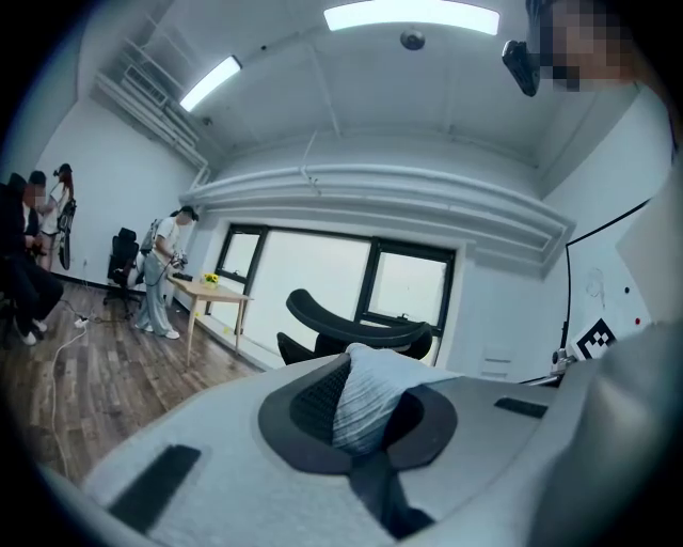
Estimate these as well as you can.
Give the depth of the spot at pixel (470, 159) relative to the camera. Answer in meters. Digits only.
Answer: 1.32
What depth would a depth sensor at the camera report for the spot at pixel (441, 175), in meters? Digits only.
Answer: 0.96
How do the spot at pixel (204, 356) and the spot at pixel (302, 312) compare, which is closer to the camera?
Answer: spot at pixel (302, 312)
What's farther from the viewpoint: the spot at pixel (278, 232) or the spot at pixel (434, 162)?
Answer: spot at pixel (278, 232)
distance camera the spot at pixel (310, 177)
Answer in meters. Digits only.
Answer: 1.33
